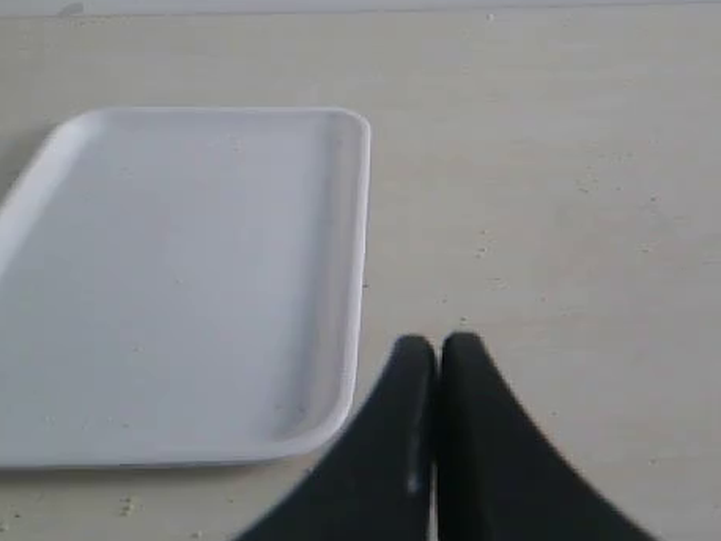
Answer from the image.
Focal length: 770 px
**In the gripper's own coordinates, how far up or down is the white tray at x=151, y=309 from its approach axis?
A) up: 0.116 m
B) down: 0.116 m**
B) down: 0.116 m

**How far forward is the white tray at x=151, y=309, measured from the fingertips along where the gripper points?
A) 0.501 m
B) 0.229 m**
B) 0.229 m

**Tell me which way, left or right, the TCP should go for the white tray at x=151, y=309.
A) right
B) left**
B) left

